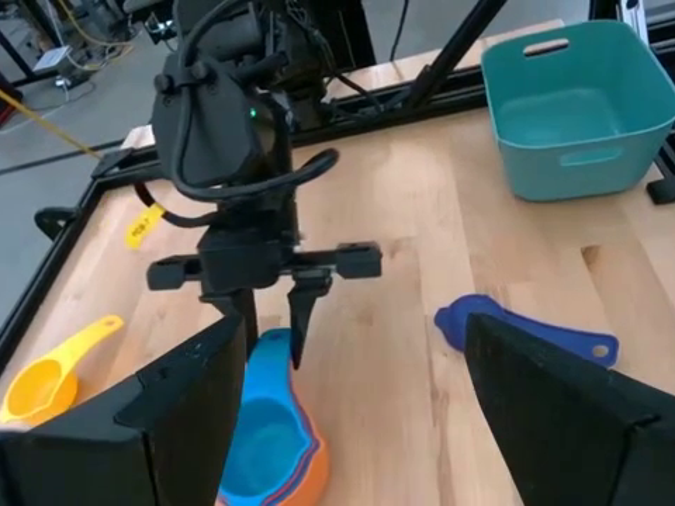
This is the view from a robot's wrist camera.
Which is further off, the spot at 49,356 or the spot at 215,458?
the spot at 49,356
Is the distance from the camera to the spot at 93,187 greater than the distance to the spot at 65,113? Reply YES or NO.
NO
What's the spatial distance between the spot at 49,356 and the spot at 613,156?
approx. 0.568 m
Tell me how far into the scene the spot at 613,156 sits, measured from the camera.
approx. 0.396 m
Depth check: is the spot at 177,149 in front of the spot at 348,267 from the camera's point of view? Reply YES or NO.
YES
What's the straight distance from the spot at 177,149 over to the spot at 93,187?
approx. 0.540 m
